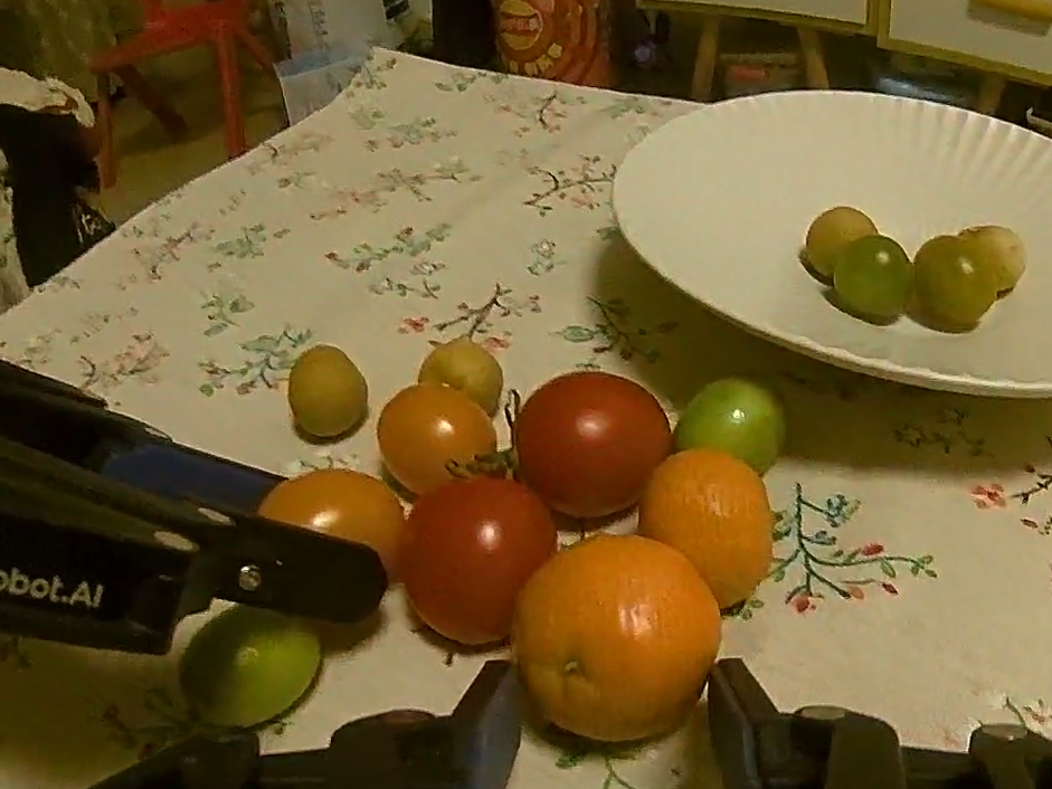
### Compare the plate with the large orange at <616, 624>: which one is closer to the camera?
the large orange

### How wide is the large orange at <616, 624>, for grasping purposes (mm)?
41mm

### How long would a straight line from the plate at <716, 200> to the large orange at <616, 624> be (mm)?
193mm

